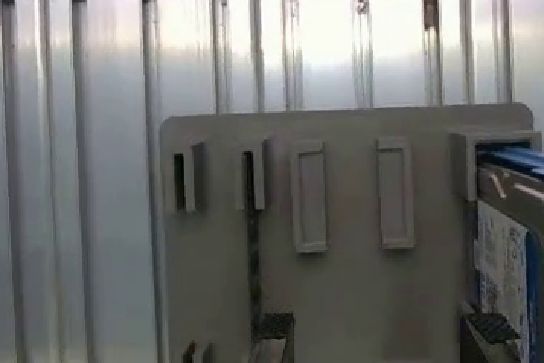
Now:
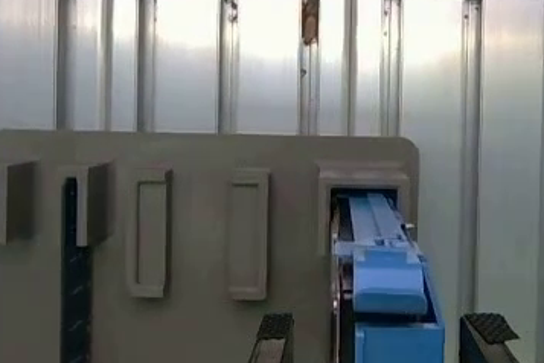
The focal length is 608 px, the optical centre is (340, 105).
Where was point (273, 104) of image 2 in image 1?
[403, 81]
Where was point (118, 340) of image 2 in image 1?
[285, 292]
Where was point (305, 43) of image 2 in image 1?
[426, 27]
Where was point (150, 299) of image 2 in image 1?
[314, 254]
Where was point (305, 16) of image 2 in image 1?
[425, 3]
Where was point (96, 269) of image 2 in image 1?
[262, 231]
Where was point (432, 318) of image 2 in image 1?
out of view
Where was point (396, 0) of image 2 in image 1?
out of view
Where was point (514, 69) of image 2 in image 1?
out of view
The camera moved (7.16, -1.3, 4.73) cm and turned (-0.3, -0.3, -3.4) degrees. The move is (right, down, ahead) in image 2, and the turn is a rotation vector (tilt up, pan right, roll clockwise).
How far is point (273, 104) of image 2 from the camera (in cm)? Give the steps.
Same point in image 1: (403, 81)
Lens distortion: small
With the camera's turn undone = (403, 81) rotated by (0.3, 0.3, 3.4) degrees = (408, 82)
Shift in x = 408 - 273 = 135 px
Pixels from centre = 408 - 340 = 68 px
Depth = (focal length * move right - pixels from centre * move ahead) / shift = (608 * 7.16 - 68 * 4.73) / 135 = (4353.28 - 321.64) / 135 = 4031.64 / 135 = 29.9 cm
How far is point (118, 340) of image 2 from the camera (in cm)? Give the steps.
Same point in image 1: (285, 292)
Lens distortion: small
With the camera's turn undone = (285, 292) rotated by (0.3, 0.3, 3.4) degrees = (277, 285)
Shift in x = 277 - 118 = 159 px
Pixels from centre = 277 - 340 = -63 px
Depth = (focal length * move right - pixels from centre * move ahead) / shift = (608 * 7.16 - (-63) * 4.73) / 159 = (4353.28 - (-297.99)) / 159 = 4651.27 / 159 = 29.3 cm
